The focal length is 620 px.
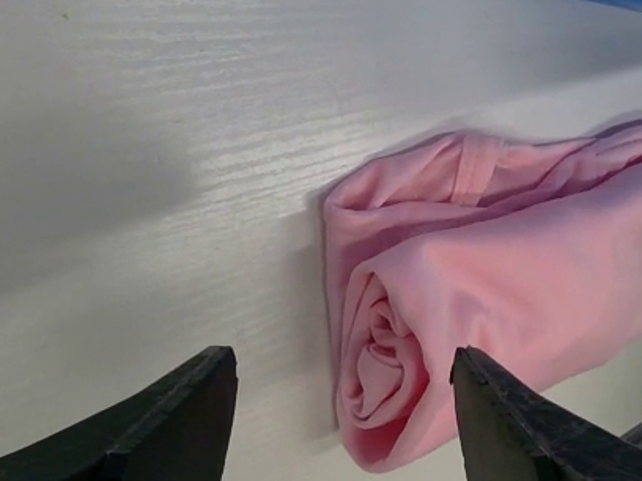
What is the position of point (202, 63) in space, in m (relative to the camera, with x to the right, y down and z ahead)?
(-0.032, -0.048, 0.175)

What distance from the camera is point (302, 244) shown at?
0.699 feet

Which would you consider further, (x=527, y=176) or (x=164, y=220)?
(x=527, y=176)

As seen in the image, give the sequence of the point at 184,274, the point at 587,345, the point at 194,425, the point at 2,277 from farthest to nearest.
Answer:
1. the point at 587,345
2. the point at 184,274
3. the point at 2,277
4. the point at 194,425

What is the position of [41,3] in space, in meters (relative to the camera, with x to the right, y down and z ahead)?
(-0.064, -0.054, 0.151)

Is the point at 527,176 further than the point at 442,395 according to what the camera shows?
Yes

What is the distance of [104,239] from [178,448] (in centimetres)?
8.5

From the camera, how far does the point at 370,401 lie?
0.726 feet

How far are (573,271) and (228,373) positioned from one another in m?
0.156

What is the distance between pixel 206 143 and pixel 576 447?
13.6 cm

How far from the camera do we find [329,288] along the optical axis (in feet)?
0.734

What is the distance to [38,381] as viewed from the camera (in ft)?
0.584

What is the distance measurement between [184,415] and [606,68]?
24.5 cm

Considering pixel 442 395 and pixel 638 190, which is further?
pixel 638 190

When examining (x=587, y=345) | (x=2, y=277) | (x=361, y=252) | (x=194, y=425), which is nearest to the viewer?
(x=194, y=425)

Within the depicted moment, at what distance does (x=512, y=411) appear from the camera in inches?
3.75

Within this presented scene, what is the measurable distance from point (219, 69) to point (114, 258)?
0.061 meters

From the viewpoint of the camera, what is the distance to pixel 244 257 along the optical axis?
0.662 feet

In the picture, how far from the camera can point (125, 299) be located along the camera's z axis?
0.185 m

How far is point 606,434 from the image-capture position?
8.6cm

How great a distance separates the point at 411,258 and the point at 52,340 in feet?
0.365

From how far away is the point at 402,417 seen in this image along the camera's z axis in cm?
21.8

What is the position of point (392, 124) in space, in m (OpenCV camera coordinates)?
(0.025, -0.040, 0.217)
